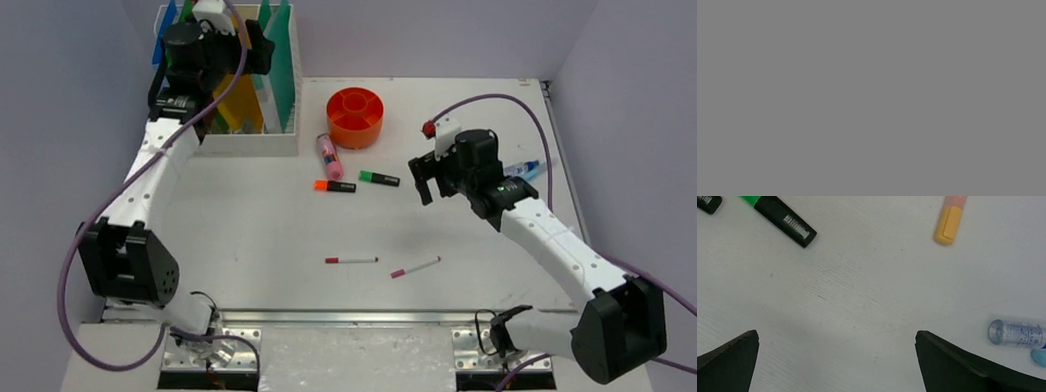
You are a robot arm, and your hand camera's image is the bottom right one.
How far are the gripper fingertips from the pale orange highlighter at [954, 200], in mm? Looks like 270 mm.
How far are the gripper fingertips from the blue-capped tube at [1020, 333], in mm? Looks like 273 mm.
